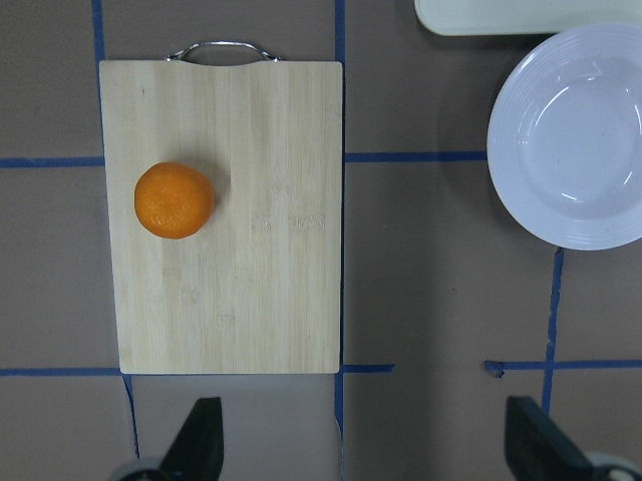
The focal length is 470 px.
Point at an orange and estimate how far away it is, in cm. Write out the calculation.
Pixel: (175, 199)
Endpoints: (145, 227), (200, 172)
Size in the image = sqrt((200 - 145)**2 + (227 - 172)**2) = 78 px
Physical size ~ 7.1 cm
Distance from the camera = focal length * physical size / size in the image = 470 * 7.1 / 78 = 42.8 cm
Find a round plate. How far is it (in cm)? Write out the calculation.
Pixel: (565, 129)
Endpoints: (564, 32), (564, 247)
Size in the image = 247 - 32 = 215 px
Physical size ~ 20.8 cm
Distance from the camera = focal length * physical size / size in the image = 470 * 20.8 / 215 = 45.5 cm
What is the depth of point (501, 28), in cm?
46.7
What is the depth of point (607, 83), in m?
0.469
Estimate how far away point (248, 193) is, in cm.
48.1
